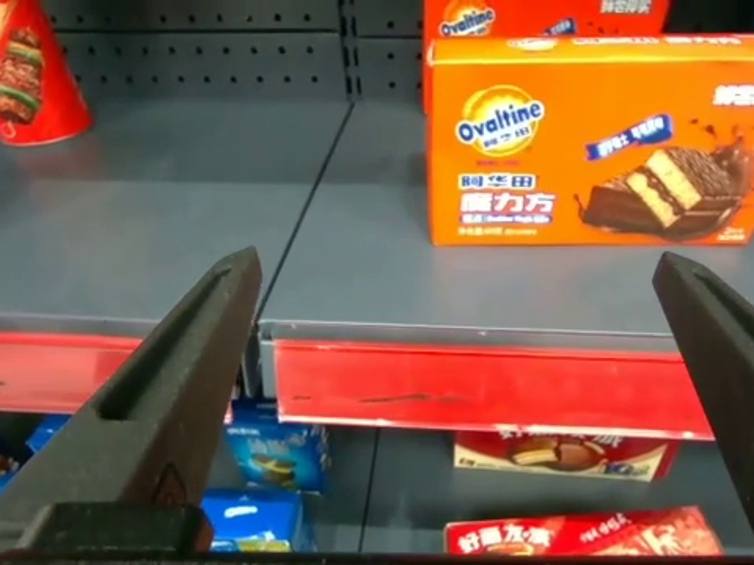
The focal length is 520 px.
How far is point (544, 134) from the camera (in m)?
0.254
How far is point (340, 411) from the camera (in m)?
0.251
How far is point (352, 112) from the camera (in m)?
0.469
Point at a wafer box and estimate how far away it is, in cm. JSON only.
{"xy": [610, 140], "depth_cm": 25.5}
